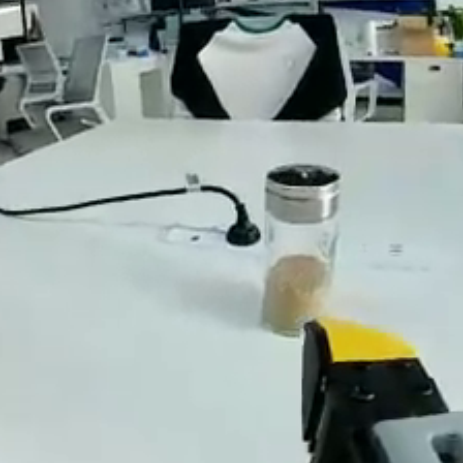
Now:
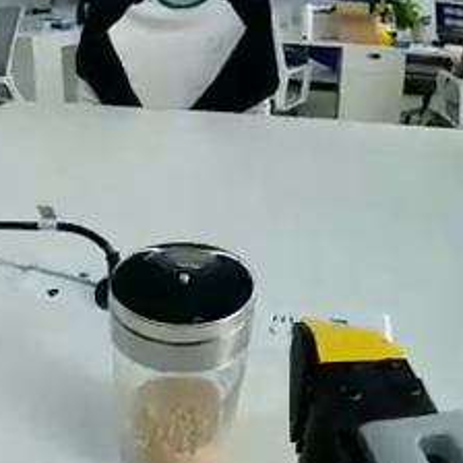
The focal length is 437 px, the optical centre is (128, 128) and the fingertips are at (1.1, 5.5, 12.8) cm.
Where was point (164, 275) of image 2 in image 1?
[299, 174]
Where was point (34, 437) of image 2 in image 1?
[188, 320]
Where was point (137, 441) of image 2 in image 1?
[273, 303]
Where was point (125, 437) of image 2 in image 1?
[264, 302]
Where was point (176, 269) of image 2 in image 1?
[300, 172]
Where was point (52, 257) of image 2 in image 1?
[190, 216]
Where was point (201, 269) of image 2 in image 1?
[316, 172]
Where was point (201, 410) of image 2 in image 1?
[314, 270]
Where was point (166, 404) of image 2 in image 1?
[290, 273]
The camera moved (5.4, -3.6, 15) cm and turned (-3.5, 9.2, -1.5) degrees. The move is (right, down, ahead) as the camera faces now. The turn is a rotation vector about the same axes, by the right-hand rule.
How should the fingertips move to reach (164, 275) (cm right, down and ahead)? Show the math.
Same point in image 1: (299, 174)
Lens distortion: noticeable, but triangulation still works here
Corrected for the turn = (299, 174) rotated by (3.5, -9.2, 1.5) degrees = (221, 149)
Parallax in y = 149 − 275 = -126 px
Pixels from centre = 149 − 128 = 21 px
Depth = (focal length × move down − pixels from centre × move ahead) ÷ parallax = (437 × (-3.6) − 21 × 15) ÷ (-126) = (-1573.2 − 315) ÷ (-126) = -1888.2 ÷ (-126) = 15.0 cm
Right of the camera ≈ 1.3 cm
Down from the camera ≈ 5.3 cm
From the fingertips = (right, down, depth) − fingertips = (1.3, 5.3, 15.0) − (1.1, 5.5, 12.8) = (0.2, -0.2, 2.2) cm
Would the fingertips close on that exact spot? no
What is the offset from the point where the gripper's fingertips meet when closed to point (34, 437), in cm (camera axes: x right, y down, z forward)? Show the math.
Same point in image 1: (188, 320)
Lens distortion: too large to triangulate
Depth ≈ 19.1 cm
Right of the camera ≈ -5.2 cm
Down from the camera ≈ 16.9 cm
From the fingertips = (right, down, depth) − fingertips = (-5.2, 16.9, 19.1) − (1.1, 5.5, 12.8) = (-6.3, 11.4, 6.3) cm
Would the fingertips close on that exact spot? no
